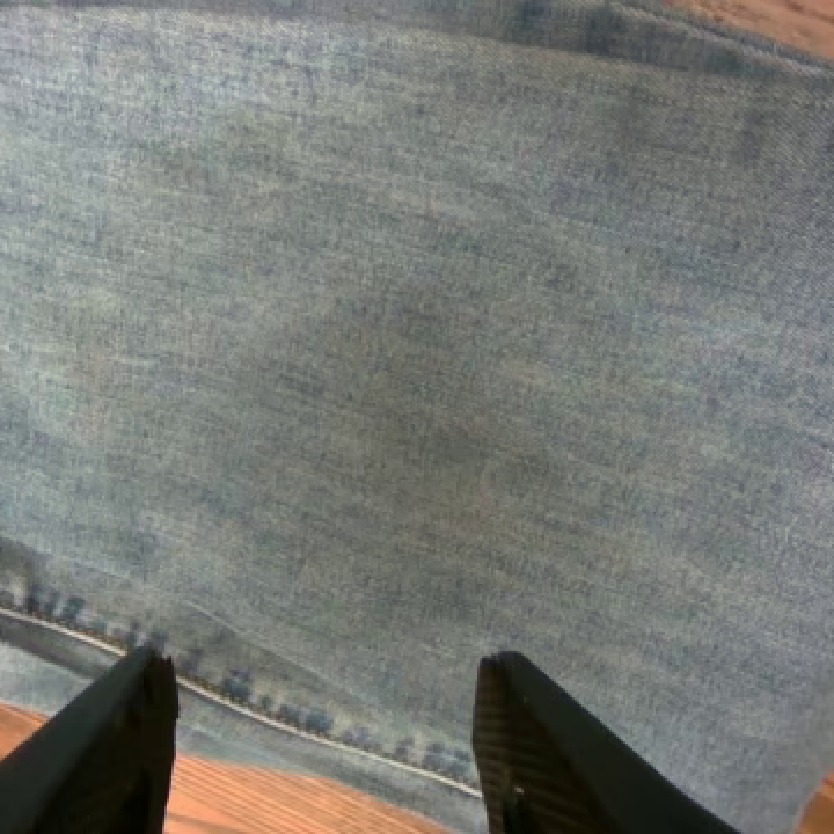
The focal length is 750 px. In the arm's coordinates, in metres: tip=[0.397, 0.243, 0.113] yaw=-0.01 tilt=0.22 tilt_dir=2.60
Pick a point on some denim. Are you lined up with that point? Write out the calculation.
Denim: pixel (341, 346)
Going straight down, the gripper lands at: (407, 410)
Offset right in the picture ≈ -0.018 m
Offset up in the picture ≈ 0.017 m
Picture right, in the arm's axes = (cos(yaw), sin(yaw)) = (cos(-0.01), sin(-0.01)) = (1.000, -0.010)
Picture up, in the arm's axes = (-sin(yaw), cos(yaw)) = (0.010, 1.000)
Move = offset right * picture right + offset up * picture up = -0.018 * (1.000, -0.010) + 0.017 * (0.010, 1.000) = (-0.018, 0.017) m
Target = tip + move = (0.397, 0.243) + (-0.018, 0.017) = (0.379, 0.260) m
Distance to move = sqrt((-0.018)^2 + 0.017^2) = 0.025 m
Lined up (within 0.02 m)? 0.025 >= 0.02, so no
